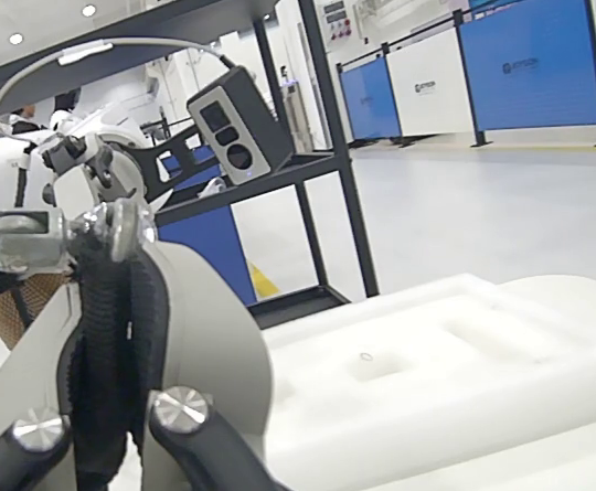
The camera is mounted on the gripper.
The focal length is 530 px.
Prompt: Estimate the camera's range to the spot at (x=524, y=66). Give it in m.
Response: 3.174 m

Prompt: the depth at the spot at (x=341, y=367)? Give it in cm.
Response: 47.4 cm

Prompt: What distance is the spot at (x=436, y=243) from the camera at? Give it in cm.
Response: 253.6 cm

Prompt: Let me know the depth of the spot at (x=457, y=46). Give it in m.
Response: 3.577 m

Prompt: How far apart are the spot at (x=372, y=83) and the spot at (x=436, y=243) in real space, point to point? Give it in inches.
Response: 93.2 in

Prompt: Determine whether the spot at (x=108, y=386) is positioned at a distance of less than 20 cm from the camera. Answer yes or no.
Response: yes

